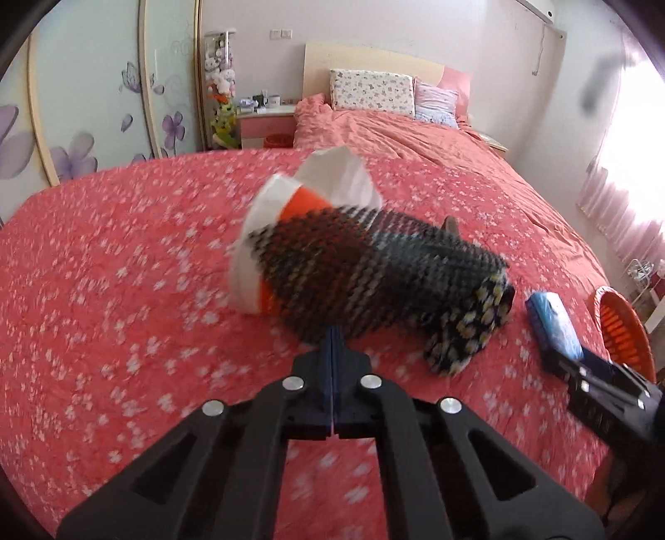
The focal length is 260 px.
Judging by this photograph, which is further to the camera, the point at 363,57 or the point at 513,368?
the point at 363,57

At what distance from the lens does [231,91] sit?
1.485m

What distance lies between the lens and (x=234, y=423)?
0.211 ft

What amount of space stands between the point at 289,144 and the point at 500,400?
1773 millimetres

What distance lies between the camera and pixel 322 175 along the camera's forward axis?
202 mm

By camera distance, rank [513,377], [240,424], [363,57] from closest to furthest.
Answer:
[240,424], [513,377], [363,57]

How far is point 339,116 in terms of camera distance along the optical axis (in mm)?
1392

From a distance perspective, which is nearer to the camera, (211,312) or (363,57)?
(211,312)

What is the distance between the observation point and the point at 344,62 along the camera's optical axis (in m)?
1.463

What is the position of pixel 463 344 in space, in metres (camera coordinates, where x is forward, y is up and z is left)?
(0.131, -0.043, -0.077)

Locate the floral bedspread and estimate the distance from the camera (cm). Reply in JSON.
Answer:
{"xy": [124, 291], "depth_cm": 16.2}

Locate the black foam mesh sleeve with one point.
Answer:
(374, 274)

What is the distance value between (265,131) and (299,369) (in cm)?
188.3

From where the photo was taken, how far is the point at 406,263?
137mm

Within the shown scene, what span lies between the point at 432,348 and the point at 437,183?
0.893 ft

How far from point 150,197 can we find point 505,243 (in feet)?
1.460

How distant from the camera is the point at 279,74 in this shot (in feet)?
5.059

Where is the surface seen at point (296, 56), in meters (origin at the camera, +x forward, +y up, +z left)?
(1.443, 1.661, 0.272)

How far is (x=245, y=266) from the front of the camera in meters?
0.138
